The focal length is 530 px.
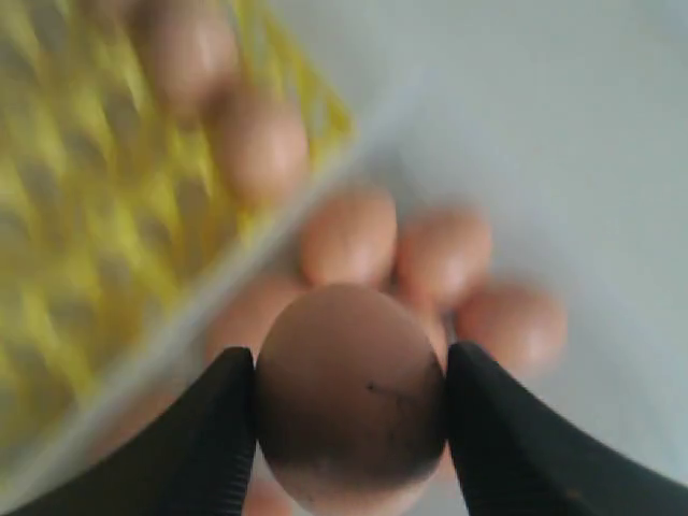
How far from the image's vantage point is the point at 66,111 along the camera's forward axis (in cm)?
22.9

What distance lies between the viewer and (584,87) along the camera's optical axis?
1.134ft

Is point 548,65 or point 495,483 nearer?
point 495,483

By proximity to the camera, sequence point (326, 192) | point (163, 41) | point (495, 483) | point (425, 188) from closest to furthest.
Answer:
point (495, 483)
point (163, 41)
point (326, 192)
point (425, 188)

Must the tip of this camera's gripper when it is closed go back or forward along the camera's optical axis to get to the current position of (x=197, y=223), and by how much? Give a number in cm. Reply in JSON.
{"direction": "forward", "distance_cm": 11.7}

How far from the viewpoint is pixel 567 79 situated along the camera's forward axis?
0.344 m

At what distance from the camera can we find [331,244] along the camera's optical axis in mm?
253

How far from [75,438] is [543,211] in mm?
275

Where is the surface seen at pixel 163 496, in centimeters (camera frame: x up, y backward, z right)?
(-3.2, -6.5, -2.2)

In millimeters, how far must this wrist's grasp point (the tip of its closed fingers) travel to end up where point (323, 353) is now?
25

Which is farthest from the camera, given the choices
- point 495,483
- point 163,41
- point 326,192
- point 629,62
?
point 629,62

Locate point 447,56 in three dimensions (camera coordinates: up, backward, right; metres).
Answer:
(0.111, -0.327, 0.065)

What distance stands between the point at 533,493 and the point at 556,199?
0.285 meters

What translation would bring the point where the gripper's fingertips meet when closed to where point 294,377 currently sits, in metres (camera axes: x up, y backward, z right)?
(0.007, 0.020, -0.011)

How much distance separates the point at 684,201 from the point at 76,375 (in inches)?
14.40

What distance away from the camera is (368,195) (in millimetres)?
255

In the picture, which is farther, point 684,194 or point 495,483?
point 684,194

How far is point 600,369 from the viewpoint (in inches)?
12.24

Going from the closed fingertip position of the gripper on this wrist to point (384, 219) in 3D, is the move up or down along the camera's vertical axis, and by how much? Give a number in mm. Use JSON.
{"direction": "up", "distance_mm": 42}

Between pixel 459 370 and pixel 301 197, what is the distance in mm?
171

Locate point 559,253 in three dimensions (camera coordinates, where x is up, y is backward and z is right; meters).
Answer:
(-0.010, -0.322, 0.131)

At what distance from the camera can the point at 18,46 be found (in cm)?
22.8

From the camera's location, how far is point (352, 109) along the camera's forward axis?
307mm

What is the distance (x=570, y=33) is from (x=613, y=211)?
0.119m

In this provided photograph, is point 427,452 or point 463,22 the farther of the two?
point 463,22

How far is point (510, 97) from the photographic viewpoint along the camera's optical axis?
33.3 cm

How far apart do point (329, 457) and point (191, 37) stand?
0.186 m
